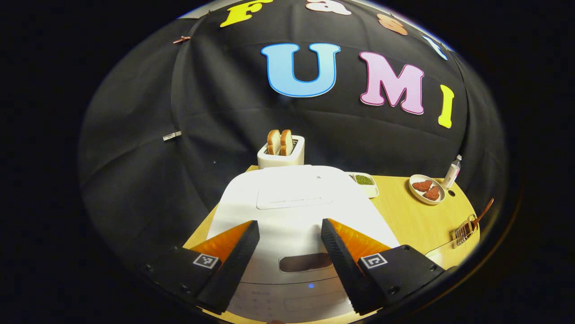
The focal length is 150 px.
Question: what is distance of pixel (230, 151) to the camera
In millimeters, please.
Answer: The depth is 666 millimeters.

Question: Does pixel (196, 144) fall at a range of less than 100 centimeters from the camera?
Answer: Yes.

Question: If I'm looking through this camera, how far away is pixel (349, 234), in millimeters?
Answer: Around 114 millimeters.

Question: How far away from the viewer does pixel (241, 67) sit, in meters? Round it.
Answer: About 0.46 meters from the camera.

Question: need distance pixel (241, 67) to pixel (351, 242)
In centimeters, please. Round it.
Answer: Best guess: 71 centimeters.

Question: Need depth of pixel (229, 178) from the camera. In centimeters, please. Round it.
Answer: That's 75 centimeters.

